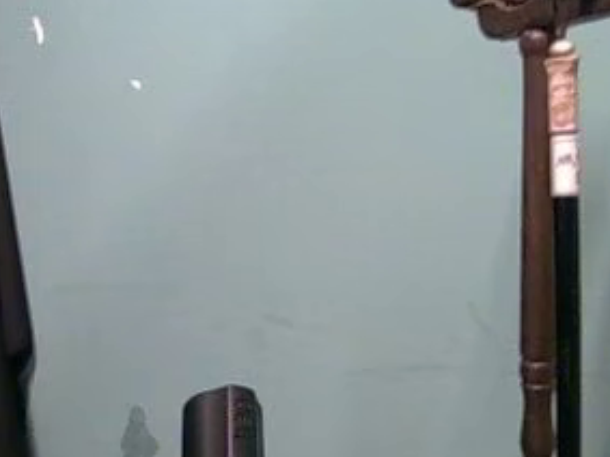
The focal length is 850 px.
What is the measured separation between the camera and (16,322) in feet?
3.04

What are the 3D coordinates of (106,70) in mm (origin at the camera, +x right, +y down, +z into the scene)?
(-180, -143, 763)

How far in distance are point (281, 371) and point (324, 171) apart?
15.1 centimetres

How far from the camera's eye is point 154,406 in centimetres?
75.3

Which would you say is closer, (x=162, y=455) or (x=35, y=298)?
(x=162, y=455)

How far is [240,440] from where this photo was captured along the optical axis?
0.553 feet

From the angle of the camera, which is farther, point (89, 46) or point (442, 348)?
point (89, 46)

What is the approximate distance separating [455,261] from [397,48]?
12.9cm

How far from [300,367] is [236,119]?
0.611 ft

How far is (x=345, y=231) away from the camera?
0.56 meters

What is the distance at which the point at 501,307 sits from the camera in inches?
18.54

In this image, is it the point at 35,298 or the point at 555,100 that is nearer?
the point at 555,100

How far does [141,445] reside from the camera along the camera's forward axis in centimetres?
77.6

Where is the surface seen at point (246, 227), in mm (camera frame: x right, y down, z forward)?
(-44, 0, 631)

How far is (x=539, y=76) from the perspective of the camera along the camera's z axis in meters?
0.32

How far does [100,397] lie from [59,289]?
0.13m

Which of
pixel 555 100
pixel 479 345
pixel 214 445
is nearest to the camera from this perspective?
pixel 214 445

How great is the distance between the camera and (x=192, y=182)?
2.217 ft

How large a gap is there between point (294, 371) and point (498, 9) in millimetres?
333

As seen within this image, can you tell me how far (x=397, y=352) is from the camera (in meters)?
0.53

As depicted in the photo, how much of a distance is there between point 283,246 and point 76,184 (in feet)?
1.01

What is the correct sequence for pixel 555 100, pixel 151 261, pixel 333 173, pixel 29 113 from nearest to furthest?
pixel 555 100 < pixel 333 173 < pixel 151 261 < pixel 29 113

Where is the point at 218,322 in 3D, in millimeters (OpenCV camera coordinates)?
(-69, 74, 666)
